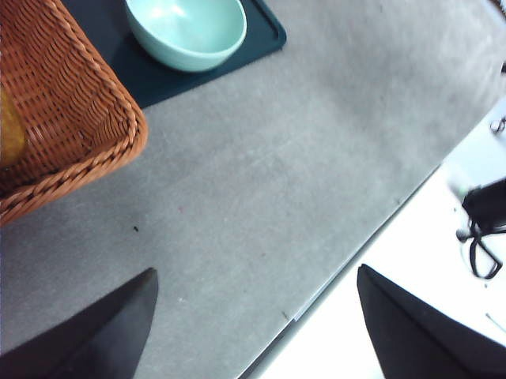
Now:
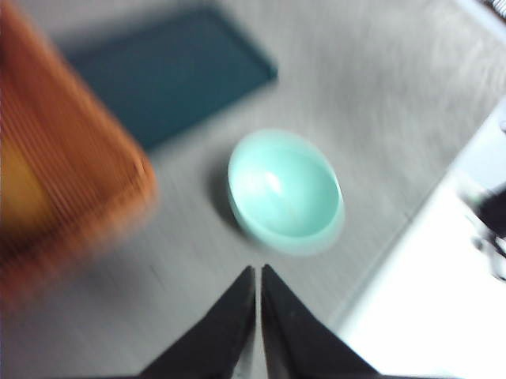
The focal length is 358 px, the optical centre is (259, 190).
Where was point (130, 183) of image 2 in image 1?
[122, 140]
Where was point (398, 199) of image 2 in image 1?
[391, 185]
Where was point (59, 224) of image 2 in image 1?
[43, 174]
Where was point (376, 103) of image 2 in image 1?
[381, 85]
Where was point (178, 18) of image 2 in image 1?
out of view
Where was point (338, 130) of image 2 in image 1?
[340, 108]
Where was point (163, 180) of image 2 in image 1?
[156, 140]
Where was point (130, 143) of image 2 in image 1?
[125, 95]
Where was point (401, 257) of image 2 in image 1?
[388, 242]
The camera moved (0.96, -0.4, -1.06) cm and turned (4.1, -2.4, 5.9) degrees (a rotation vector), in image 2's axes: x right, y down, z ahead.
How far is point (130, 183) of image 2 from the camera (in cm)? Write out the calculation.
In image 1: (122, 140)
Lens distortion: small
Corrected for the turn = (122, 140) rotated by (-4.1, 2.4, -5.9) degrees = (137, 180)
Shift in x = 137 - 130 = 7 px, too small to triangulate
Depth ≈ 30.2 cm
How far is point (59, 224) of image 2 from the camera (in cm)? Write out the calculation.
In image 1: (43, 174)
Lens distortion: small
Corrected for the turn = (43, 174) rotated by (-4.1, 2.4, -5.9) degrees = (63, 221)
Shift in x = 63 - 59 = 4 px, too small to triangulate
Depth ≈ 31.0 cm
